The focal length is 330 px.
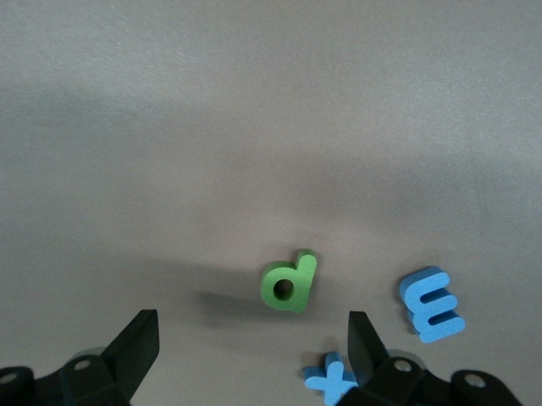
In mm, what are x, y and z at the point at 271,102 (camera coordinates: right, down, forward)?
(-1, -47, 147)

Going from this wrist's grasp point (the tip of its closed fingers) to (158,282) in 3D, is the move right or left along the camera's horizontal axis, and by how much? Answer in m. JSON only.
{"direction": "left", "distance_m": 0.049}

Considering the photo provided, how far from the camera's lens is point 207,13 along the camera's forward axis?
139mm

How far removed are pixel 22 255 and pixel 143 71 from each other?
114 mm

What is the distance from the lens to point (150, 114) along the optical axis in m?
0.149

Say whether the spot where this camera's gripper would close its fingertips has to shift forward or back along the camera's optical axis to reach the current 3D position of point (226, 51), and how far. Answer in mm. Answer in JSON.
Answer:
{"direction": "back", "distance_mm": 22}

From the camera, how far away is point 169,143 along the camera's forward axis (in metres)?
0.152

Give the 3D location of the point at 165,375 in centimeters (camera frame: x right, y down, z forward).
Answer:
(-6.1, 9.5, 18.4)

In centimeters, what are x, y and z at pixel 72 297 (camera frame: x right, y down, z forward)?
(-10.7, 4.8, 17.3)

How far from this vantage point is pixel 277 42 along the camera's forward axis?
14.1cm

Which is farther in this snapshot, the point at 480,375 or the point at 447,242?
the point at 447,242

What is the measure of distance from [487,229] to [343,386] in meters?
0.110

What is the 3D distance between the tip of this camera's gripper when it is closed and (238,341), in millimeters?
19

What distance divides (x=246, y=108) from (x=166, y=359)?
142mm

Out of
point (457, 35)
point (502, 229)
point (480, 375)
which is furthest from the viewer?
point (502, 229)

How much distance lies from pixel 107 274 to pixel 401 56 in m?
0.176

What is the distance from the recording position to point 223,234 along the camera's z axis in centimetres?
16.3

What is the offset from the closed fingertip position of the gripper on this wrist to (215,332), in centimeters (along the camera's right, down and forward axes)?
(-2.1, 0.6, 1.2)

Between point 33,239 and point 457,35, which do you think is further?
point 33,239

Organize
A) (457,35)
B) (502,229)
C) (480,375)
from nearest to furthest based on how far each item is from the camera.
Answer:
1. (480,375)
2. (457,35)
3. (502,229)

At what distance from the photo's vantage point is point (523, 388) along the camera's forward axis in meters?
0.182

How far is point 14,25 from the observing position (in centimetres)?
14.2

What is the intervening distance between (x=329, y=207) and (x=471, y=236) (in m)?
0.072

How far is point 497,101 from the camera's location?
0.145 metres

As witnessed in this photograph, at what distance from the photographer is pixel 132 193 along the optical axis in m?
0.159

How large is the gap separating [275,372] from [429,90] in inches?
6.46

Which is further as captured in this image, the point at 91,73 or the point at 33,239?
the point at 33,239
